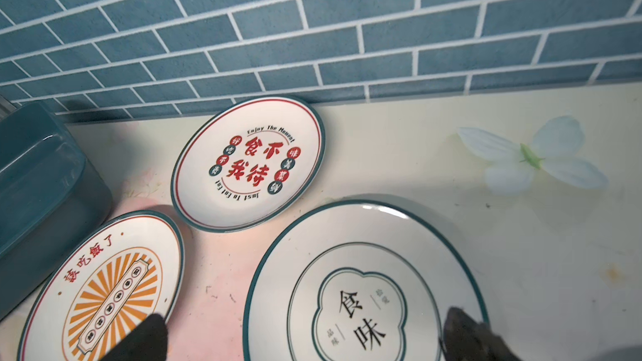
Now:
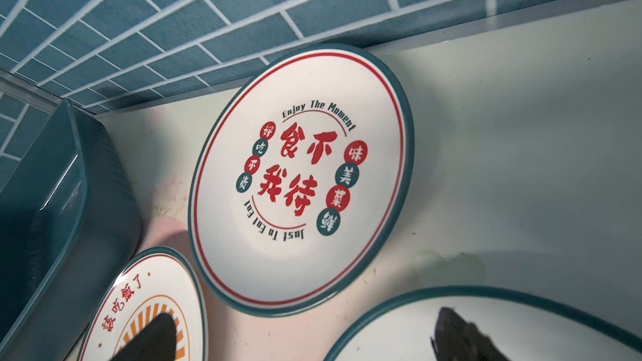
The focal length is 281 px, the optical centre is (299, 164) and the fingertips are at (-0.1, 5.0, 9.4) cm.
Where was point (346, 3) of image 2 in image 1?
[295, 76]
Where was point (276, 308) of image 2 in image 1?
[237, 227]
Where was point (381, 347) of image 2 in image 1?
[301, 237]
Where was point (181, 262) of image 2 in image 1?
[161, 218]
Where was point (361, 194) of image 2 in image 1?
[295, 172]
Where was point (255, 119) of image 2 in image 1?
[226, 133]
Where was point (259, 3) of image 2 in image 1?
[242, 64]
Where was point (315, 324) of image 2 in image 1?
[262, 241]
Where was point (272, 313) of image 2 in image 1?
[235, 229]
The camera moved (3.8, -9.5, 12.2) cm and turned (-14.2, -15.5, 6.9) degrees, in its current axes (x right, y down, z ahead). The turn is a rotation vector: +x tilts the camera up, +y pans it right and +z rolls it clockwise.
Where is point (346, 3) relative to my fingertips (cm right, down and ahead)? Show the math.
Same point in image 1: (295, 76)
Lens distortion: small
Corrected for the turn = (295, 76) rotated by (14.2, 15.5, -6.9) degrees = (360, -17)
Shift in y = -17 − 3 = -20 px
Pixels from centre = -17 − 164 = -181 px
Depth = (focal length × move down − pixels from centre × move ahead) / shift = (281 × (-9.5) − (-181) × 12.2) / (-20) = (-2669.5 − (-2208.2)) / (-20) = -461.3 / (-20) = 23.1 cm
Right of the camera ≈ 3.9 cm
Down from the camera ≈ -12.5 cm
Offset = (right, down, depth) − fingertips = (3.9, -12.5, 23.1) − (-0.1, 5.0, 9.4) = (4.0, -17.5, 13.7) cm
Would the fingertips close on that exact spot? no
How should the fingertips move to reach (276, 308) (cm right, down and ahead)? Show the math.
Same point in image 1: (237, 227)
Lens distortion: small
Corrected for the turn = (237, 227) rotated by (14.2, 15.5, -6.9) degrees = (318, 158)
Shift in y = 158 − 308 = -150 px
Pixels from centre = 158 − 164 = -6 px
Depth = (focal length × move down − pixels from centre × move ahead) / shift = (281 × (-9.5) − (-6) × 12.2) / (-150) = (-2669.5 − (-73.2)) / (-150) = -2596.3 / (-150) = 17.3 cm
Right of the camera ≈ -1.4 cm
Down from the camera ≈ 8.3 cm
Offset = (right, down, depth) − fingertips = (-1.4, 8.3, 17.3) − (-0.1, 5.0, 9.4) = (-1.3, 3.3, 7.9) cm
Would the fingertips close on that exact spot? no
